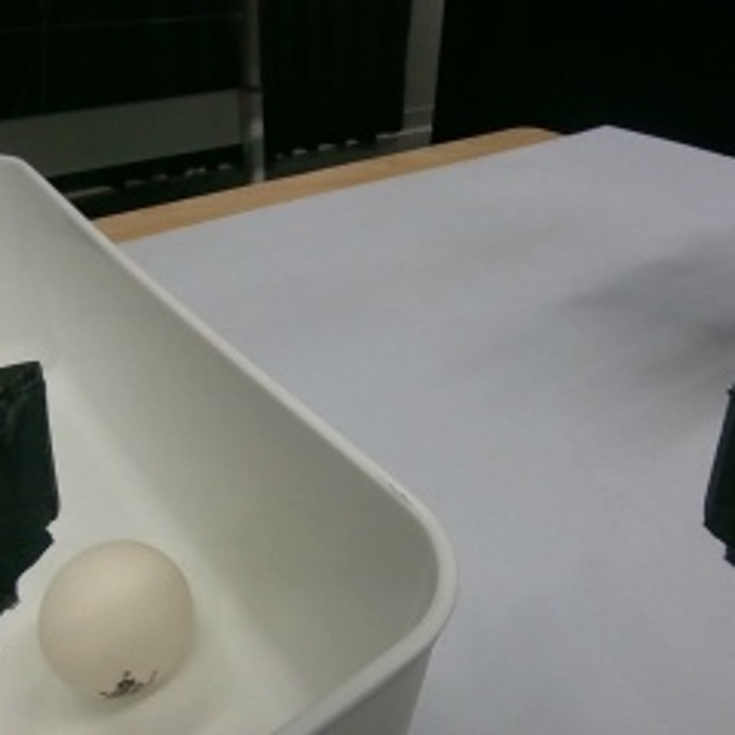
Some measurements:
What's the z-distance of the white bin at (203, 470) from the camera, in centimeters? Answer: 19.0 cm
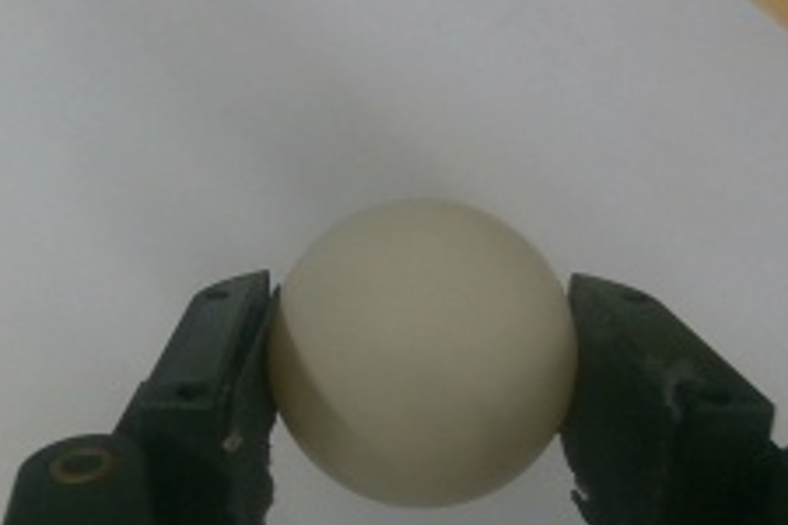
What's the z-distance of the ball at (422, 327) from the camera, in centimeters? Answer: 8.9 cm
